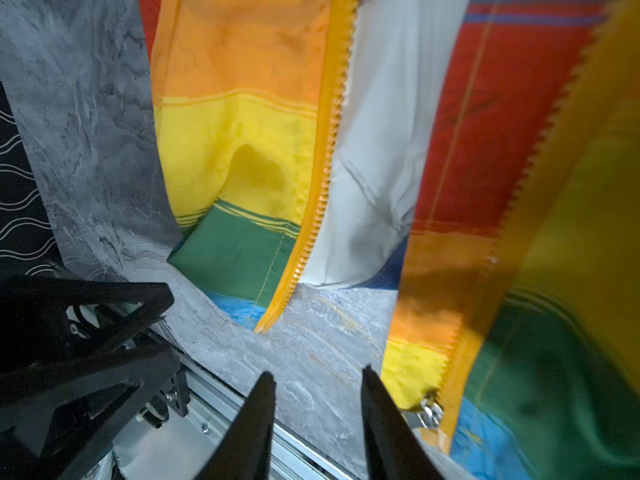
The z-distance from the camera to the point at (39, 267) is 0.473 meters.
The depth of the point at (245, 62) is 0.110 meters.
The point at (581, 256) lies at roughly 0.072 meters from the camera.
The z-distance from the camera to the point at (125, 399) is 0.121 meters.
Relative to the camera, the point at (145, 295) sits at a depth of 0.163 meters.
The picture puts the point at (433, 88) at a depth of 0.072 meters.
